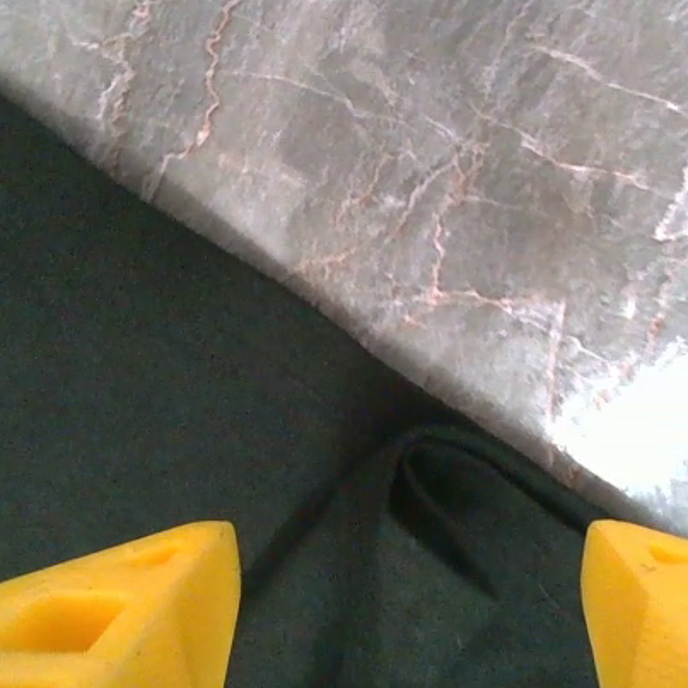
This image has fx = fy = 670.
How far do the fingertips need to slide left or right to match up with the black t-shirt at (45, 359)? Left by 7.6 centimetres
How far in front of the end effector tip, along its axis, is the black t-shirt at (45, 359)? Around 5.0 centimetres
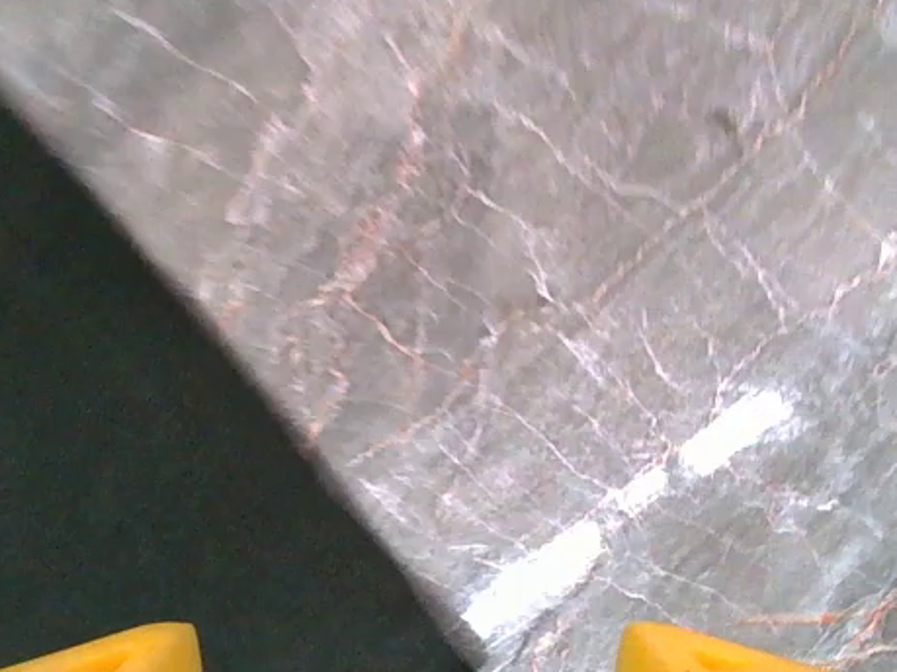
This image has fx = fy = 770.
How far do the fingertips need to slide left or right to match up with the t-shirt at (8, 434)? Left by 7.8 centimetres
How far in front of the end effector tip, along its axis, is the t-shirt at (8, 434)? Around 6.0 centimetres
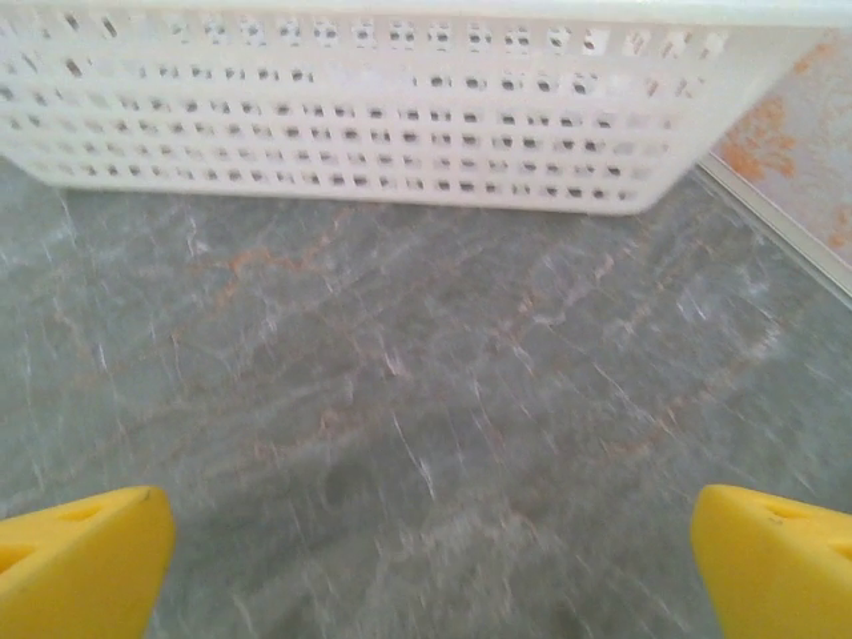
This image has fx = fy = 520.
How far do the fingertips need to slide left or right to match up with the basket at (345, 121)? Left by 3.0 centimetres
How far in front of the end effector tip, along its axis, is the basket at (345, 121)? Around 12.2 centimetres
